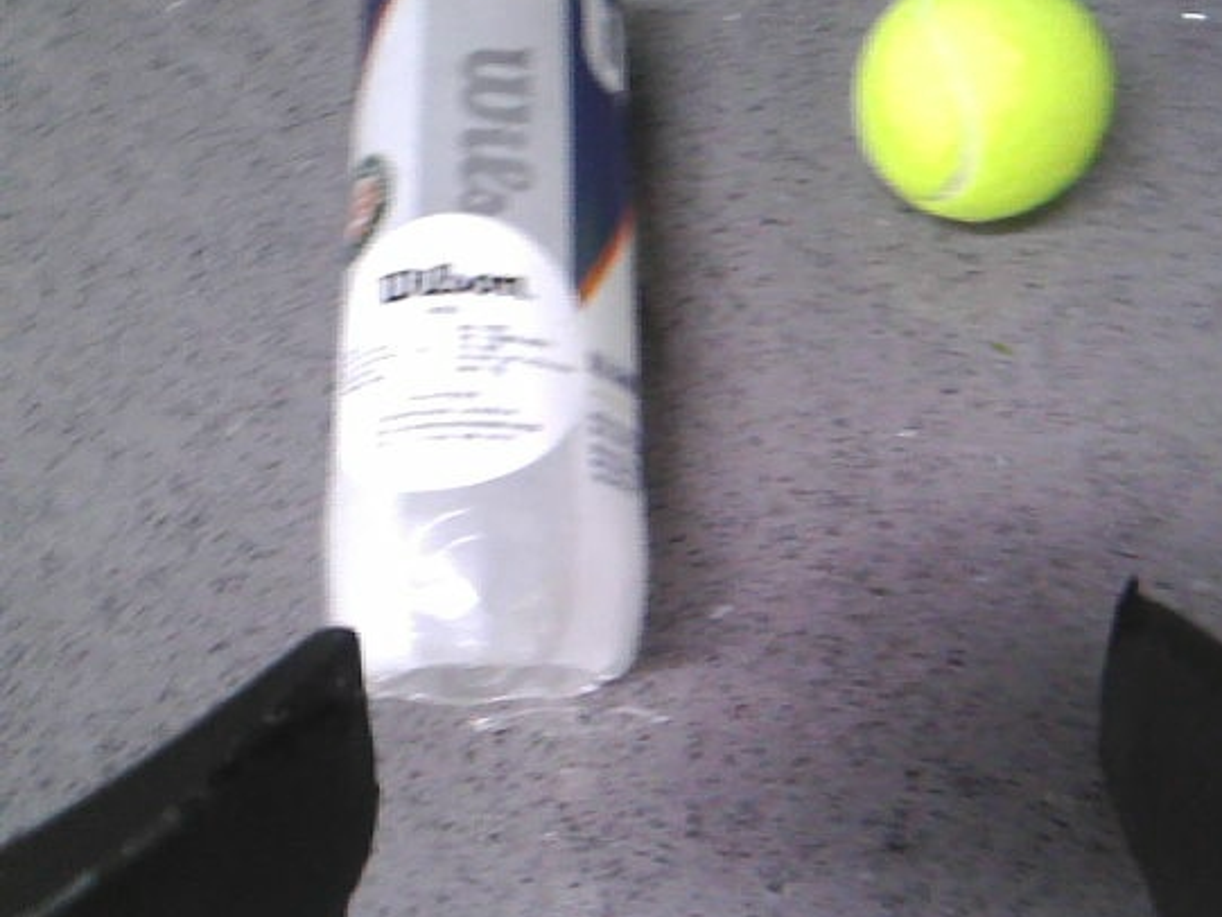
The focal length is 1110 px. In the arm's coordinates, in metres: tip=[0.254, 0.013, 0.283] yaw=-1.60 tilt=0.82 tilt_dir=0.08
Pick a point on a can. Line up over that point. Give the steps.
Can: pixel (484, 495)
Where the gripper would land: (827, 833)
Error right in the image ≈ -0.067 m
Error up in the image ≈ 0.063 m
Image right, in the arm's axes = (cos(yaw), sin(yaw)) = (cos(-1.60), sin(-1.60)) = (-0.029, -1.000)
Image up, in the arm's axes = (-sin(yaw), cos(yaw)) = (1.000, -0.029)
Move = error right × image right + error up × image up = -0.067 × (-0.029, -1.000) + 0.063 × (1.000, -0.029) = (0.065, 0.065) m
New position = tip + move = (0.254, 0.013) + (0.065, 0.065) = (0.319, 0.078) m
Distance to move = √(0.065² + 0.065²) = 0.092 m
Lined up already (within 0.02 m)? 0.092 ≥ 0.02, so no
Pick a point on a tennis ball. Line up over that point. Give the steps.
Tennis ball: pixel (985, 71)
Where the gripper would land: (827, 833)
Error right in the image ≈ 0.053 m
Error up in the image ≈ 0.173 m
Image right, in the arm's axes = (cos(yaw), sin(yaw)) = (cos(-1.60), sin(-1.60)) = (-0.029, -1.000)
Image up, in the arm's axes = (-sin(yaw), cos(yaw)) = (1.000, -0.029)
Move = error right × image right + error up × image up = 0.053 × (-0.029, -1.000) + 0.173 × (1.000, -0.029) = (0.171, -0.058) m
New position = tip + move = (0.254, 0.013) + (0.171, -0.058) = (0.425, -0.045) m
Distance to move = √(0.171² + (-0.058)²) = 0.181 m
Lined up already (within 0.02 m)? 0.181 ≥ 0.02, so no
